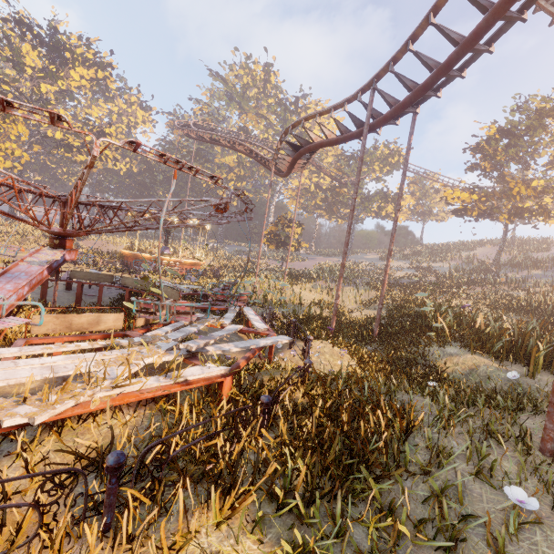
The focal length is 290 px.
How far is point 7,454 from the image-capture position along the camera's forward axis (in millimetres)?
3179

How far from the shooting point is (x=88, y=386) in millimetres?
3372

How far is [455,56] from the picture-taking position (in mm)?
8421

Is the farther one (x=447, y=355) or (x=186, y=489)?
(x=447, y=355)

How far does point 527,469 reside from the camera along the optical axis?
3.73 metres

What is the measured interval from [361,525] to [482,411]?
355cm

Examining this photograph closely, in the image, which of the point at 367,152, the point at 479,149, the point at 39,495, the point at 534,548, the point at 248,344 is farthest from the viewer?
the point at 367,152

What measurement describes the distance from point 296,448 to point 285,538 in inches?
44.5

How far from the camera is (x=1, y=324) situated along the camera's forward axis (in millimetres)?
3547

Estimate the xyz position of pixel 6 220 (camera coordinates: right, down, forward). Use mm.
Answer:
(-39522, -8355, 41934)

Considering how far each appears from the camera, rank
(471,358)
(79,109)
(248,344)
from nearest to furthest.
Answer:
1. (248,344)
2. (471,358)
3. (79,109)

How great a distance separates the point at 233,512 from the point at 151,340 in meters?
3.77

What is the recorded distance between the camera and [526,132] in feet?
78.8

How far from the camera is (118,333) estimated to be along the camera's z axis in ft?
19.4

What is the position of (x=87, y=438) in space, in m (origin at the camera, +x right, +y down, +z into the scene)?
(-2.38, 2.03, 3.66)

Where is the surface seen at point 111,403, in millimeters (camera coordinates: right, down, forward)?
(-2003, 1526, 3521)

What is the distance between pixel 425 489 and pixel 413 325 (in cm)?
945

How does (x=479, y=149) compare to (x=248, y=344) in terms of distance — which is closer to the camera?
(x=248, y=344)

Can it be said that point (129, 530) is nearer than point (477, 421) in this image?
Yes

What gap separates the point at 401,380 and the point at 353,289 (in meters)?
17.7

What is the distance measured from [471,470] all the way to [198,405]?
3524 millimetres

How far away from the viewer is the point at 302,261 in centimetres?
4967

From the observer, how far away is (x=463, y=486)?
3.30 metres
